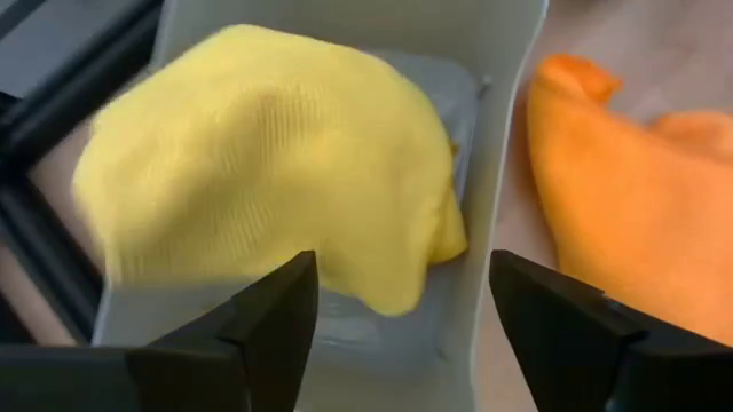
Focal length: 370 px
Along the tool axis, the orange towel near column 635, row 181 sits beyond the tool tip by 7 cm.
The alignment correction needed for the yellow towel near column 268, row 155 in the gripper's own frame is 4 cm left and 3 cm up.
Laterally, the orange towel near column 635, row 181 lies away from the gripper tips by 11 cm right.
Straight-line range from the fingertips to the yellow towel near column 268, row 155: 6 cm.
